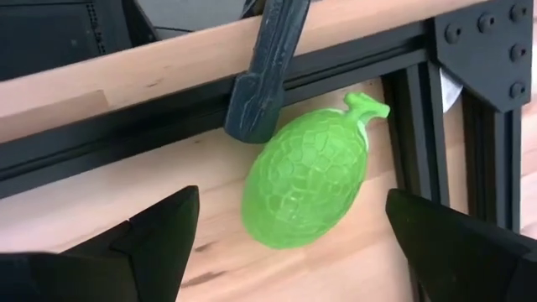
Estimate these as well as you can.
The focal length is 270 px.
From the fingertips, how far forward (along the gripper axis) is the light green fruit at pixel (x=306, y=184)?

1.1 centimeters

